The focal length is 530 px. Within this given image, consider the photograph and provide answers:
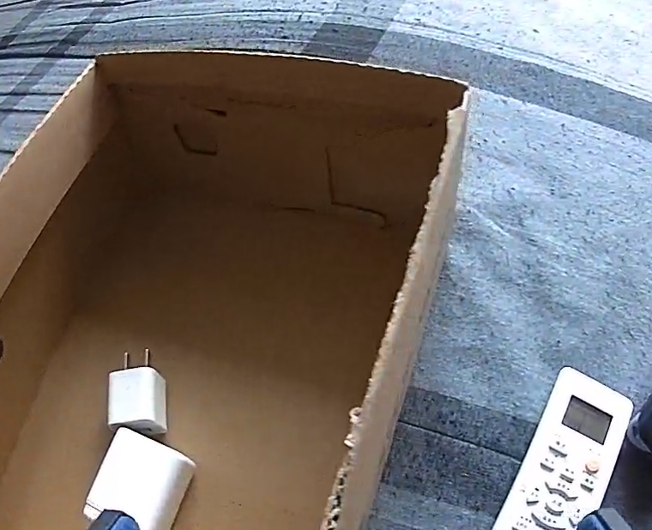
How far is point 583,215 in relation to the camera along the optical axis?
0.318 m

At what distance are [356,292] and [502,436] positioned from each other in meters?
0.113

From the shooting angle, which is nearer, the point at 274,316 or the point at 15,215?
the point at 15,215

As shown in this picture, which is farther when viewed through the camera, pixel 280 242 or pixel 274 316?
pixel 280 242

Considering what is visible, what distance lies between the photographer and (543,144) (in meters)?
0.352

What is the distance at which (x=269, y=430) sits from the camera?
0.852 ft

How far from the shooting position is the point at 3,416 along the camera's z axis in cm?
25.6

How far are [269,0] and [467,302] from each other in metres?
0.364

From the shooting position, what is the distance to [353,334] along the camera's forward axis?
28.4 cm

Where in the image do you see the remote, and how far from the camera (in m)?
(547, 505), 0.215 m

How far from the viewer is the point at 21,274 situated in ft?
0.841

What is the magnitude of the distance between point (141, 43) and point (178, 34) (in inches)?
1.55

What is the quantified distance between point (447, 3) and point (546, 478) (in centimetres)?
42.1

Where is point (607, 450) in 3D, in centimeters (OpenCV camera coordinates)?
(14.5, 9.1, 23.0)

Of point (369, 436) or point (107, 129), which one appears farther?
point (107, 129)

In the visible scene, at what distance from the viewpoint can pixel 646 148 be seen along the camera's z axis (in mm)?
348

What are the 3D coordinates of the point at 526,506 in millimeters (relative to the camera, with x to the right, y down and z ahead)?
(95, 112, 218)

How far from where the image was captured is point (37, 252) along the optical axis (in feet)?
0.870
